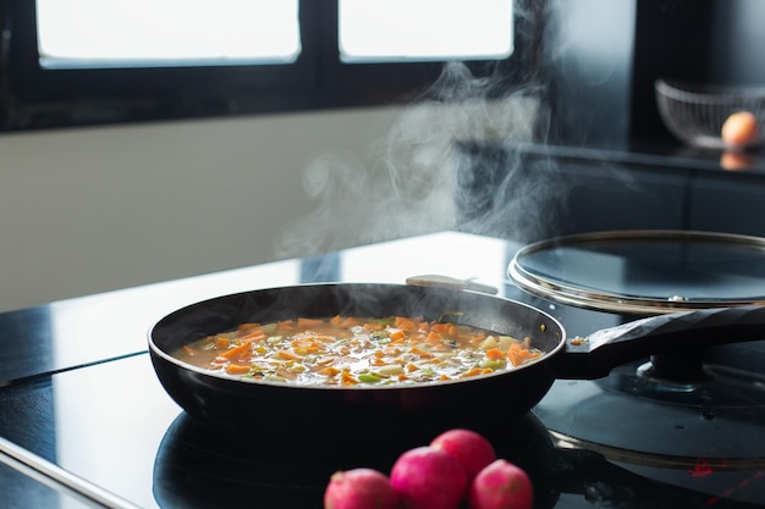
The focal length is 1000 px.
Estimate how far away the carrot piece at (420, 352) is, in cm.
115.0
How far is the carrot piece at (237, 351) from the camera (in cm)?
113.9
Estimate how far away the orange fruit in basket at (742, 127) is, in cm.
343.2
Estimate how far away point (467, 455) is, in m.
0.807
